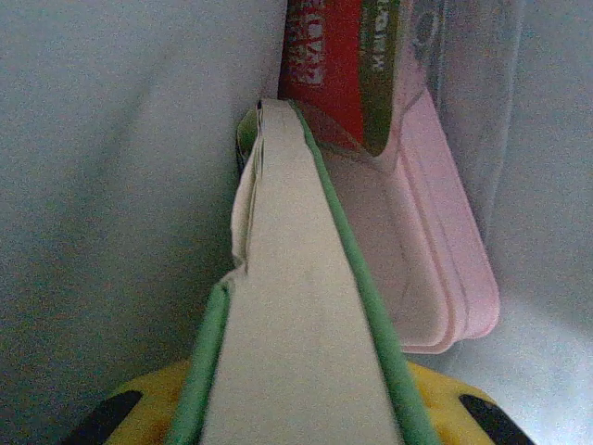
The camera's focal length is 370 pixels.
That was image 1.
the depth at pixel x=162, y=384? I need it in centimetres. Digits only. 6.6
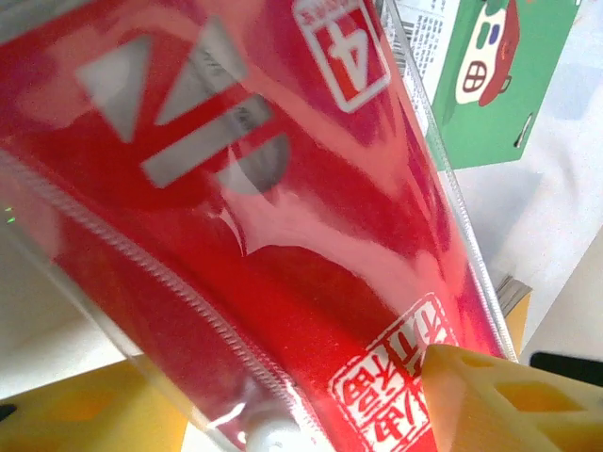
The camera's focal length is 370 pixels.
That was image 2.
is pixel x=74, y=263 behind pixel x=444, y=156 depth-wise No
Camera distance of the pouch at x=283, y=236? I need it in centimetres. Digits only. 7.6
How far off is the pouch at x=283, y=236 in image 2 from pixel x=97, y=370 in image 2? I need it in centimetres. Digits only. 4.8
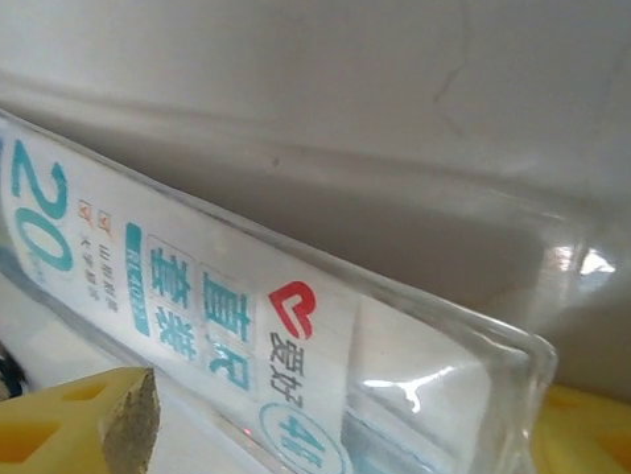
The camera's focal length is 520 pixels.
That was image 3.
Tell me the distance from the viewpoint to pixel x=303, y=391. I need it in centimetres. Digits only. 10.8
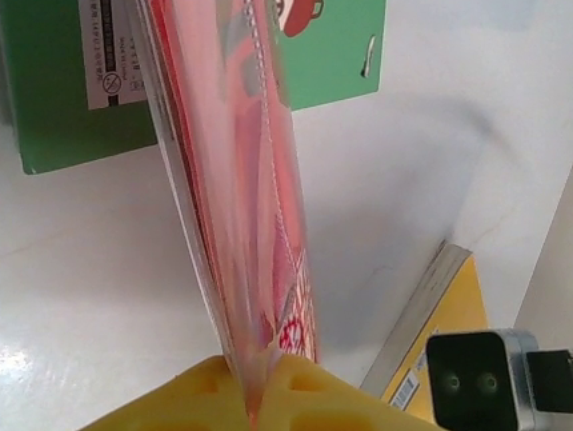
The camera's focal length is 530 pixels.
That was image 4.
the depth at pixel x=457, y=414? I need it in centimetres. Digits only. 22.5
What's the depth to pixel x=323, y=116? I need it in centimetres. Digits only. 22.2
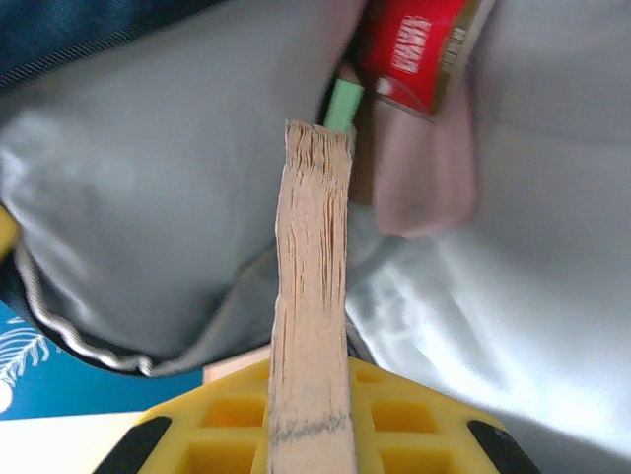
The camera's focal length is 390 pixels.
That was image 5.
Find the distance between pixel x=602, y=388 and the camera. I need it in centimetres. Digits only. 20.2
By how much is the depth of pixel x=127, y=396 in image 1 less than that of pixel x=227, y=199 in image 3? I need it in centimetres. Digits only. 3.7
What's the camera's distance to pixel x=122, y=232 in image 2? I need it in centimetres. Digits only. 6.1
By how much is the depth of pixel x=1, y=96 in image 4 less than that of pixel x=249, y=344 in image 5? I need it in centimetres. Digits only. 16.2
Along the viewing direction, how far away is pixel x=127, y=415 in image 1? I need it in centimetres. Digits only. 5.9
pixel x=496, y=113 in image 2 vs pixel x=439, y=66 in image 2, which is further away pixel x=496, y=113 in image 2
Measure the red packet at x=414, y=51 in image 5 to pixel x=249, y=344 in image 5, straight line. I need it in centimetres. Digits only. 23.8
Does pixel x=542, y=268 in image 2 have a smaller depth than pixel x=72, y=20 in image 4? No
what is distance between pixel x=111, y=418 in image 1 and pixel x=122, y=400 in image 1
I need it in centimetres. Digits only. 0.5
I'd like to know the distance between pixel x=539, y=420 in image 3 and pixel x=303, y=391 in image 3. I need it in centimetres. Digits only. 4.9
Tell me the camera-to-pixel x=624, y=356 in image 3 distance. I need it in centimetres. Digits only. 7.1
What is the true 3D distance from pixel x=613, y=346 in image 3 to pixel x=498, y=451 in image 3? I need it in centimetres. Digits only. 2.8
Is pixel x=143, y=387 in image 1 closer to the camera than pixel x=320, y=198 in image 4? Yes
